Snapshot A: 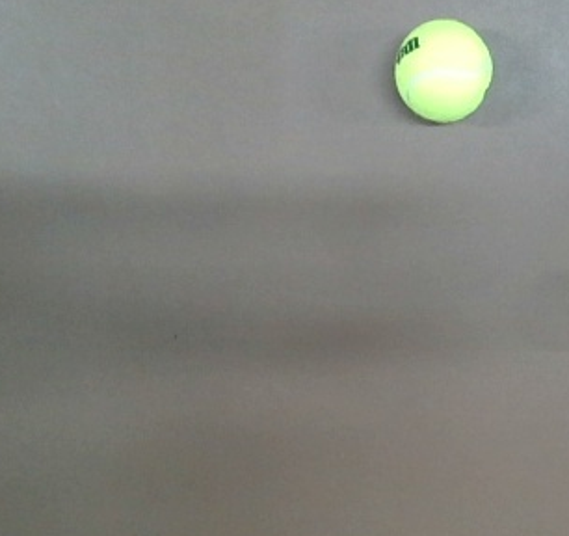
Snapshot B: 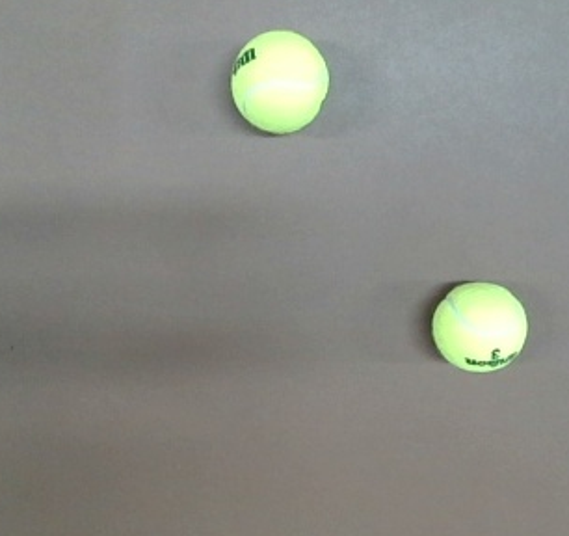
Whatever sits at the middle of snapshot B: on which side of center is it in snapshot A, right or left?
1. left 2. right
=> 2
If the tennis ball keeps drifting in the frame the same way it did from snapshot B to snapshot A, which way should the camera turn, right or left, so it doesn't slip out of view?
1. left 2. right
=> 2
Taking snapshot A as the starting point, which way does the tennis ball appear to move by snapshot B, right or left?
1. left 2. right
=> 1
